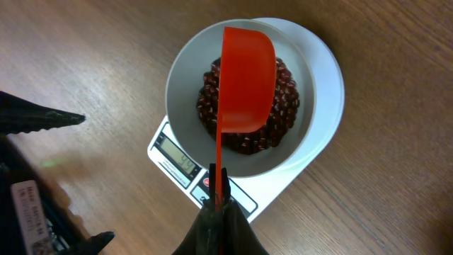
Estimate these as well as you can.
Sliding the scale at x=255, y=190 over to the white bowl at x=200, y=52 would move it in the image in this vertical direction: up.
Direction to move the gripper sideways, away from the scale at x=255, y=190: left.
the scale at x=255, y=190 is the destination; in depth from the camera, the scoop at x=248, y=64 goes farther
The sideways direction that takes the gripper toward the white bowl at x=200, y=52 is left.
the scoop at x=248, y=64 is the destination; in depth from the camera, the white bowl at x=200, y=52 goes closer
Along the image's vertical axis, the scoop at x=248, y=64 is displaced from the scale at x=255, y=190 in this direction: up.
